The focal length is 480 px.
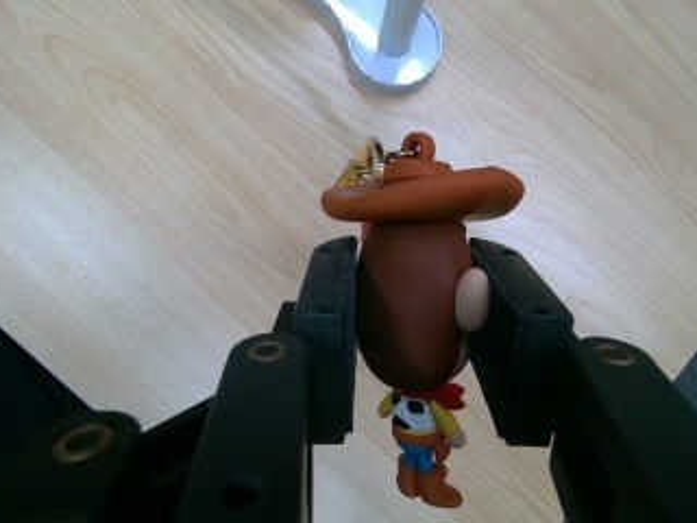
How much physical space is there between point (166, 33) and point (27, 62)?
81 millimetres

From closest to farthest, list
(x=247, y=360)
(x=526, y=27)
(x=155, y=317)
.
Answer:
1. (x=247, y=360)
2. (x=155, y=317)
3. (x=526, y=27)

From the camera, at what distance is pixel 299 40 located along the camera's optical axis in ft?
0.969

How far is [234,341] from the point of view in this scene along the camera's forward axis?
28.2cm

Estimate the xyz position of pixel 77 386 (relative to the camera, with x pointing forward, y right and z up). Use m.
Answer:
(0.277, -0.154, -0.072)

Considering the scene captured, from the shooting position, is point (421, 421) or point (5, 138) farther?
point (5, 138)

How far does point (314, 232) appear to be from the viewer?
29.0 cm

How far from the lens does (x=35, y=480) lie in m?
0.053

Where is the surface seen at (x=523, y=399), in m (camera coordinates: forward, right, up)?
(0.076, 0.029, -0.023)

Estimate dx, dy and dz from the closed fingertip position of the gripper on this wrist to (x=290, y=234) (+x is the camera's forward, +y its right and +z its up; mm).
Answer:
(177, -49, 23)

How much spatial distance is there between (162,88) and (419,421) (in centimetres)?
27.3

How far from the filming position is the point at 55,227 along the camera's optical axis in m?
0.282

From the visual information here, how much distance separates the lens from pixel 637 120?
1.002 ft

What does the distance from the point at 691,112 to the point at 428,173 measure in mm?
323

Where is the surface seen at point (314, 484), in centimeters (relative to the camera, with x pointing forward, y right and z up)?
(28.4, -2.0, -13.4)

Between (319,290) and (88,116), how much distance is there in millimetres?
267

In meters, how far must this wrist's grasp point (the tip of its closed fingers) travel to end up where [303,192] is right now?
0.190

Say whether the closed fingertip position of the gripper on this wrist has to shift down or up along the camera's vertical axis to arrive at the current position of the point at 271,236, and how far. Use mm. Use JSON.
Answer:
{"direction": "up", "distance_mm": 21}

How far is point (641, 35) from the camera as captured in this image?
309 millimetres

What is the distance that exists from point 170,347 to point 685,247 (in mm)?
334

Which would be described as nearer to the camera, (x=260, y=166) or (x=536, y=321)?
(x=536, y=321)

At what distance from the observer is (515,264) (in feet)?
0.299

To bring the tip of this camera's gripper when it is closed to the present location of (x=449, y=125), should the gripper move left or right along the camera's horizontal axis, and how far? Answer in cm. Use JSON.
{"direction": "right", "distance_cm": 5.0}

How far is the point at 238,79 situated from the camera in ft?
0.958

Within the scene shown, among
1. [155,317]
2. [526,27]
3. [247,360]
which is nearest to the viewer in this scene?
[247,360]

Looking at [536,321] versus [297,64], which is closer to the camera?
[536,321]
